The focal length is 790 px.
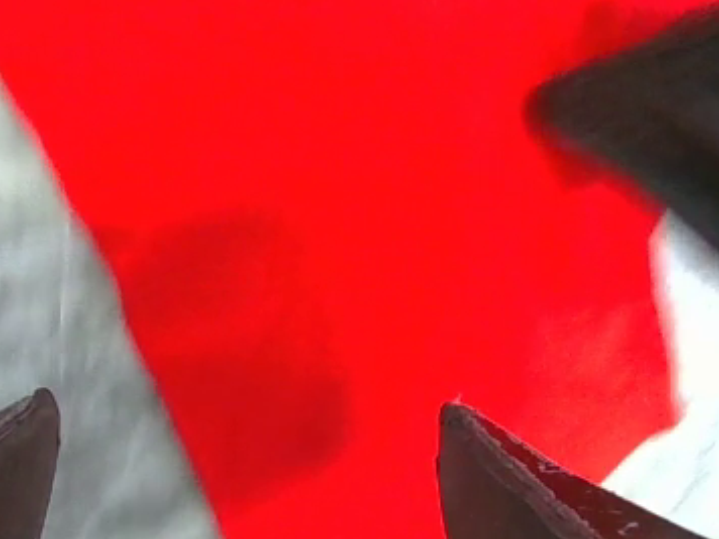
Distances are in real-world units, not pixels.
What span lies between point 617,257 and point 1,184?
185 millimetres

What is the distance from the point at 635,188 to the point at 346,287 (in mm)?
74

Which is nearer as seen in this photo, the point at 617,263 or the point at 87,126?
the point at 87,126

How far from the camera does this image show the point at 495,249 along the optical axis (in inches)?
9.11

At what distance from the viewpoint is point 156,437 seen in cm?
18.2

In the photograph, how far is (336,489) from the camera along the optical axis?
0.690ft

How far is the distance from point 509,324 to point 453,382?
0.025 meters

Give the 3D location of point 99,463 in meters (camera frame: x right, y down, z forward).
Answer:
(-0.060, 0.045, 0.174)

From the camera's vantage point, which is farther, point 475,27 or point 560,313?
point 560,313

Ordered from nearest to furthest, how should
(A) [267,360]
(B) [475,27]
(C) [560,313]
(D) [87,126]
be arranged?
(D) [87,126] < (A) [267,360] < (B) [475,27] < (C) [560,313]

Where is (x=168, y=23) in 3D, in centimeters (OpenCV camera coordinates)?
(-4.2, -5.4, 17.4)

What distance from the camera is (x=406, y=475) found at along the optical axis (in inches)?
8.77

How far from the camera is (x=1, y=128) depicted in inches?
6.20

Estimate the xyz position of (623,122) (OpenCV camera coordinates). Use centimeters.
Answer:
(6.2, -3.5, 19.8)

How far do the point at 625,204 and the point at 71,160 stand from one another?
17.1cm

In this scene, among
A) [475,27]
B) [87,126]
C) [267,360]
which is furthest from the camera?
[475,27]

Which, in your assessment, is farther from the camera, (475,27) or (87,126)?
(475,27)

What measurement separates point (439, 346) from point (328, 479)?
4.9cm

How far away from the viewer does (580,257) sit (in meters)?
0.250

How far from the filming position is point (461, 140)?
0.220m

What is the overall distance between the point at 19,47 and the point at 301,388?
10.3cm

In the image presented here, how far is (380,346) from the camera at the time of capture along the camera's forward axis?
213 mm

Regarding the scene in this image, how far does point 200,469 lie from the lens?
0.188 meters
